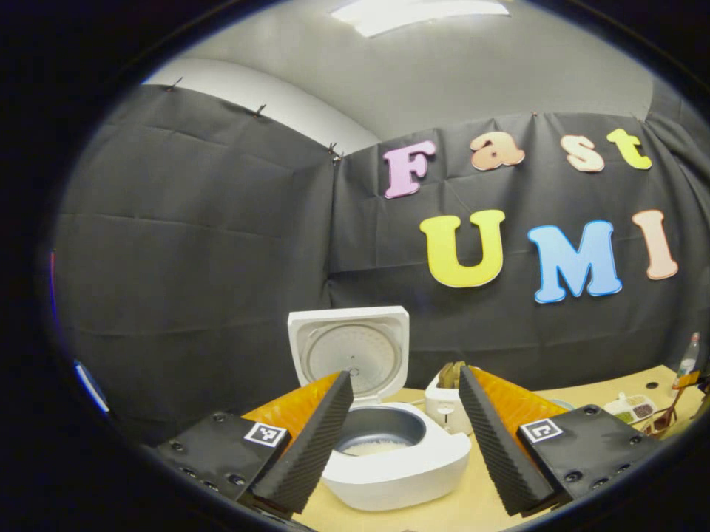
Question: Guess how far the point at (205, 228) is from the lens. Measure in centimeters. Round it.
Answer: 80 cm, roughly.

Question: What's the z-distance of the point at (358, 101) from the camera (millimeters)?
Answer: Estimated at 2394 mm.

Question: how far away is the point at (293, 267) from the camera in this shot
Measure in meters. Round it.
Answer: Its depth is about 1.14 m.

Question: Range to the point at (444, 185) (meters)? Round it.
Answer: About 0.97 m from the camera.

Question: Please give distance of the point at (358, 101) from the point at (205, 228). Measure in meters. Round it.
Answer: It comes to 2.82 m.

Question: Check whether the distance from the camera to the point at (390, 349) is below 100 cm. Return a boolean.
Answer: True

